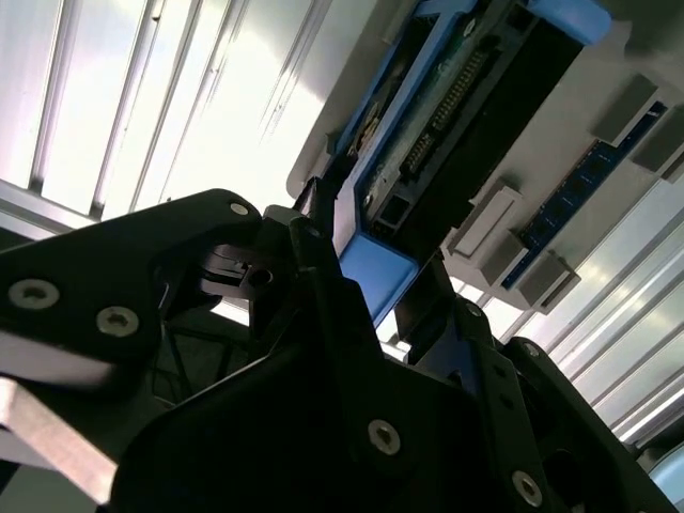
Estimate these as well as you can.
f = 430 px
- Need depth of pixel (x=568, y=41) from the camera. (Unit: m) Round it.
- approximately 0.10 m
- Measure pixel (x=618, y=192) to pixel (x=424, y=285), straight line. (Unit: m) Round it.
- approximately 0.22 m
- what is distance of pixel (x=437, y=464) to the camera
(Unit: m) Round it.
- approximately 0.07 m
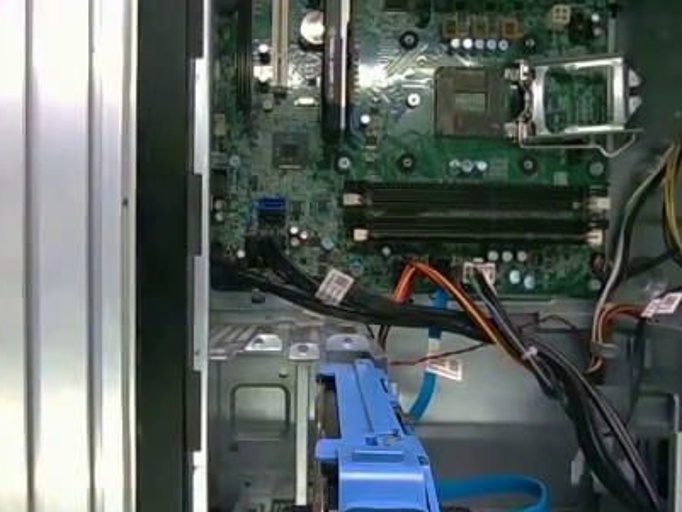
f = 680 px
- Need depth of pixel (x=419, y=494) from the camera. (Unit: m) Round it.
- approximately 0.13 m
- Measure pixel (x=562, y=167) to pixel (x=422, y=9), straight line. (Unit: m) Round it.
- approximately 0.13 m
- what is distance of pixel (x=58, y=369) to the camera
(Unit: m) Round it.
- approximately 0.43 m
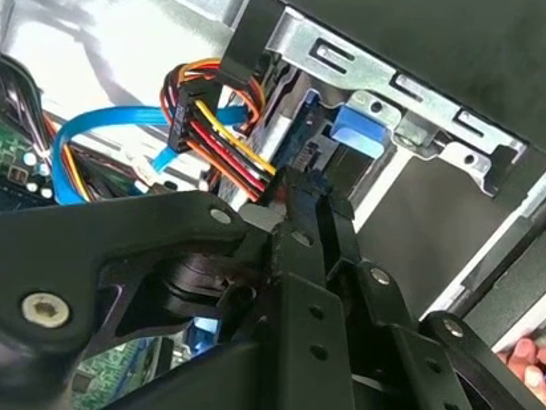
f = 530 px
- Need depth of pixel (x=201, y=236) from the camera. (Unit: m) Round it.
- approximately 0.10 m
- Measure pixel (x=443, y=369) to pixel (x=464, y=357), straight line. (Unit: m) Round it.
- approximately 0.02 m
- what is distance of pixel (x=387, y=36) to the camera
(Unit: m) Round it.
- approximately 0.14 m
